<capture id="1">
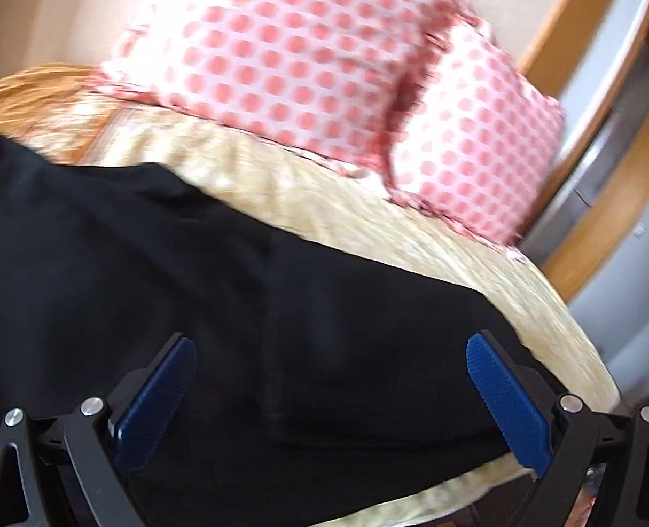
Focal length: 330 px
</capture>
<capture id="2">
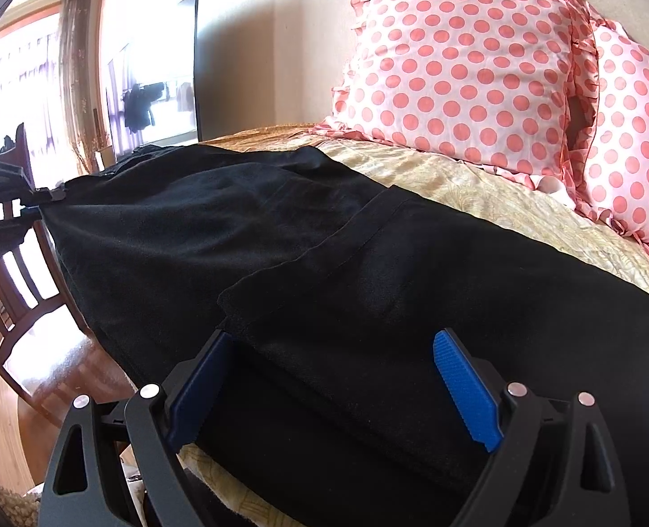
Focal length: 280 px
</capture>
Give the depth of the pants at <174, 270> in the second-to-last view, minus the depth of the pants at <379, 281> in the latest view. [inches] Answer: 1.9 inches
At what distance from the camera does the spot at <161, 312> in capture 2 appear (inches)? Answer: 4.8 inches
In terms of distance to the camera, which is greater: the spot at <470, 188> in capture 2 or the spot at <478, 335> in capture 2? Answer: the spot at <470, 188> in capture 2
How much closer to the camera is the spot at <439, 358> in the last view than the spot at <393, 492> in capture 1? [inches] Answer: 1.7 inches
